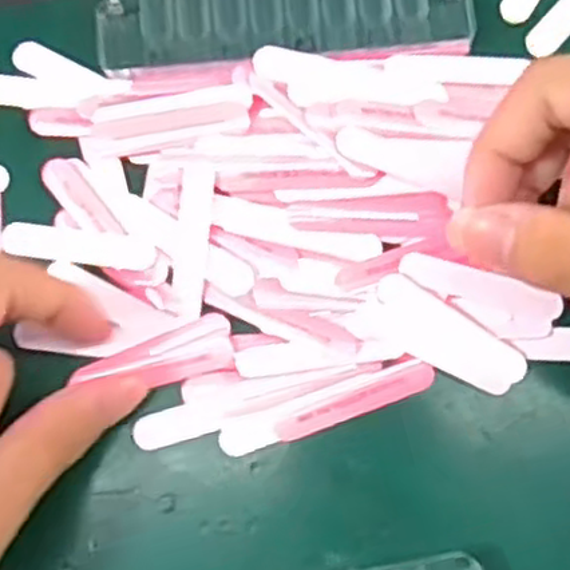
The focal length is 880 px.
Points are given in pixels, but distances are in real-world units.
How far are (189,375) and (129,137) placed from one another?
0.08 meters

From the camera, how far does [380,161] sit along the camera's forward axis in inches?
10.77

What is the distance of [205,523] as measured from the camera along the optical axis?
261mm

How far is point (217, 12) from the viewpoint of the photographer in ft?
0.94

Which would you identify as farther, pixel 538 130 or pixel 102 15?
pixel 102 15

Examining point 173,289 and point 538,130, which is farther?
point 173,289

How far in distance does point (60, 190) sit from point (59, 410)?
0.248 feet

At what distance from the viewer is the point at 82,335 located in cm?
26.2

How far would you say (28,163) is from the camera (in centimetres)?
28.6

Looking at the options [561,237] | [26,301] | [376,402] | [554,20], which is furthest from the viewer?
[554,20]

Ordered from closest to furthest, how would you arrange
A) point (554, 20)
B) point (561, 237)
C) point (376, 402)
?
point (561, 237) < point (376, 402) < point (554, 20)

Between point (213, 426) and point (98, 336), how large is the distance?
1.73 inches

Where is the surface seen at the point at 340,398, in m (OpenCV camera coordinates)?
(0.017, 0.034, 0.265)

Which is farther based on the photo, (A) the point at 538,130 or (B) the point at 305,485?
(B) the point at 305,485

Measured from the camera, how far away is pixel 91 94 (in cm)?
28.8

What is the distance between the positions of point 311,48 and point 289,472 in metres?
0.13

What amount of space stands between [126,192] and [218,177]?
0.103ft

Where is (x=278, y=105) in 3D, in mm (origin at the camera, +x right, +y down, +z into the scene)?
(-2, -57, 276)

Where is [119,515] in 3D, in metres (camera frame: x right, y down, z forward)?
(-0.049, 0.068, 0.263)

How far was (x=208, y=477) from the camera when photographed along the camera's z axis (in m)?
0.27

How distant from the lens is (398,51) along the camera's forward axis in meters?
0.28

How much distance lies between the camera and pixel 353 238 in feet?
0.90

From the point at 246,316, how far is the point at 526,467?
3.74 inches
